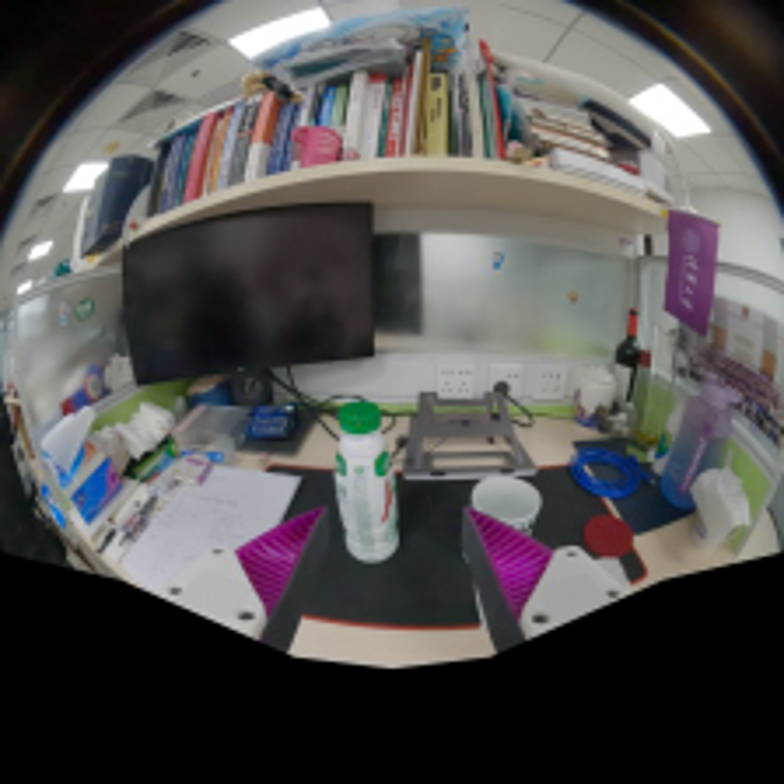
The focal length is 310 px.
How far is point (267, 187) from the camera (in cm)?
35.3
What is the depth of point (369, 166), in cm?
34.0
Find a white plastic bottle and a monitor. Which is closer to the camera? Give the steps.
White plastic bottle: pixel (362, 463), depth ≈ 27.1 cm
Monitor: pixel (278, 288), depth ≈ 53.4 cm
Compare the depths: 27.1 < 53.4
Answer: white plastic bottle
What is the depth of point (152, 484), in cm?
39.7
